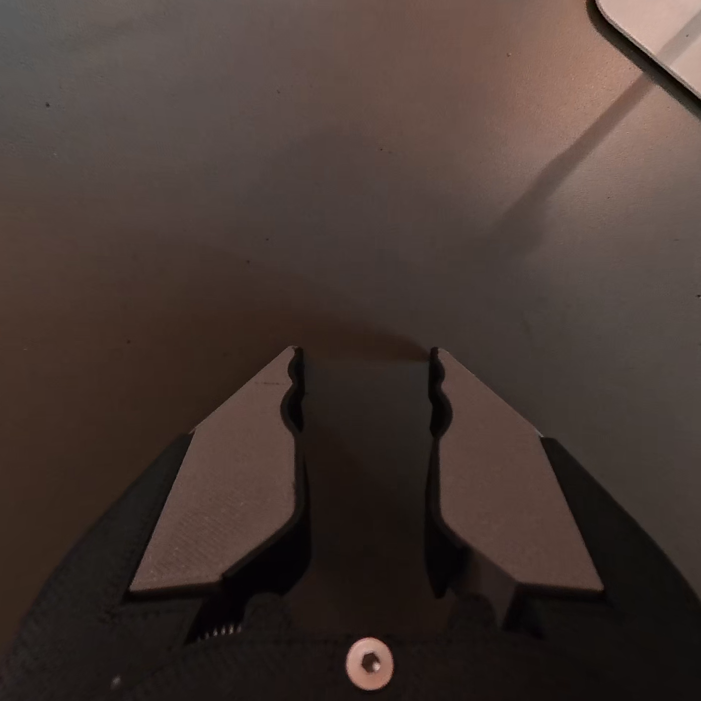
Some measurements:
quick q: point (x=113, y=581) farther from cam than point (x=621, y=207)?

No.

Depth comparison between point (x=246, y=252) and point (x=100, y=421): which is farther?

Point (x=246, y=252).

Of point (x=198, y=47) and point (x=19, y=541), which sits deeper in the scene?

Point (x=198, y=47).

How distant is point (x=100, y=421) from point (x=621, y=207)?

About 229 millimeters.

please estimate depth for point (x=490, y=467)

About 81 millimeters.

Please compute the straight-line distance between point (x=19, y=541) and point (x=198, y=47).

About 222 millimeters.

